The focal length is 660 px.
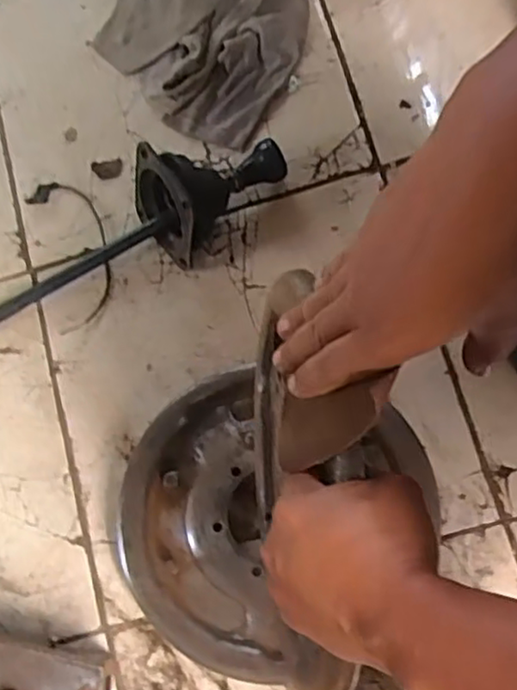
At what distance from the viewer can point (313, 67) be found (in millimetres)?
791

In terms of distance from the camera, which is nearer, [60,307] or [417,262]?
[417,262]

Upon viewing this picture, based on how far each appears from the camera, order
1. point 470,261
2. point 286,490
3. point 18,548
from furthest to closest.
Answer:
point 18,548 > point 286,490 > point 470,261

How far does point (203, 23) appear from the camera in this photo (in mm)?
790

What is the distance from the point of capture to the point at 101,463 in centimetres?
66.0

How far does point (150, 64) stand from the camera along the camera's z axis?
79.6cm

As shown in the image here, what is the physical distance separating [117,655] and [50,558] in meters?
0.12

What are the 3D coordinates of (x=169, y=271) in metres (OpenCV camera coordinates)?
(-0.098, -0.075, 0.738)

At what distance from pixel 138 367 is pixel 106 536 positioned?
179 mm

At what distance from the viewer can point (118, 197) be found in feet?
2.50

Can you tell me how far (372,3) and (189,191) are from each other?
33.3 centimetres

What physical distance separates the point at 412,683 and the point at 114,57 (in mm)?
763

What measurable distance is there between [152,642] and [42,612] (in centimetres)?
11.4

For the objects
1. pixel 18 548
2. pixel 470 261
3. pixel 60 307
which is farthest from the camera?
pixel 60 307

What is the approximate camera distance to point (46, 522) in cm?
64.7

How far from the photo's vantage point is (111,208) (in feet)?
2.50

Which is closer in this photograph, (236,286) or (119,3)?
(236,286)

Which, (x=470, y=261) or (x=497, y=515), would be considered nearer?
(x=470, y=261)

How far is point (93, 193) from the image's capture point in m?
0.77

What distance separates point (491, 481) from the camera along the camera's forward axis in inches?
24.61

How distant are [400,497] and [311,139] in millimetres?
537

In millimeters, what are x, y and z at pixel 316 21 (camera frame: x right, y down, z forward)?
(64, -349, 796)

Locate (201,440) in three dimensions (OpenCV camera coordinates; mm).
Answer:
(-56, 97, 645)
